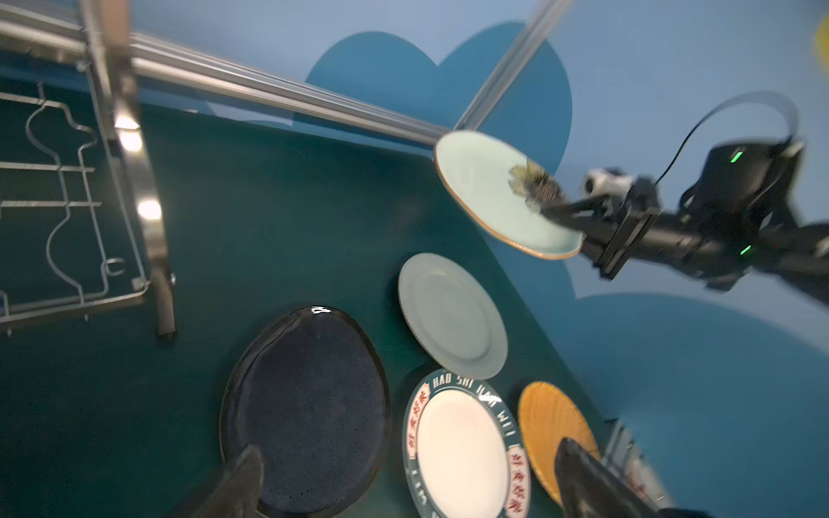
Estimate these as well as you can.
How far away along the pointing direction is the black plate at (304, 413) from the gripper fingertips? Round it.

About 14 cm.

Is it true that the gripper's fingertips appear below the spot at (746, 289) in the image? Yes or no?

Yes.

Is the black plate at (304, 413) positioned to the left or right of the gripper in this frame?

My answer: left.

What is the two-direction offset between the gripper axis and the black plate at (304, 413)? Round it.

It's 10 cm left and 15 cm down.

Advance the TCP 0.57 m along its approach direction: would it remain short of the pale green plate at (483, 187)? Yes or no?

no

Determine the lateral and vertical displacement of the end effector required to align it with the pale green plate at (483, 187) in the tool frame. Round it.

It's 9 cm right and 3 cm up.

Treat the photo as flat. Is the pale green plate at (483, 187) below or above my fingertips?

The pale green plate at (483, 187) appears above the fingertips in the photo.

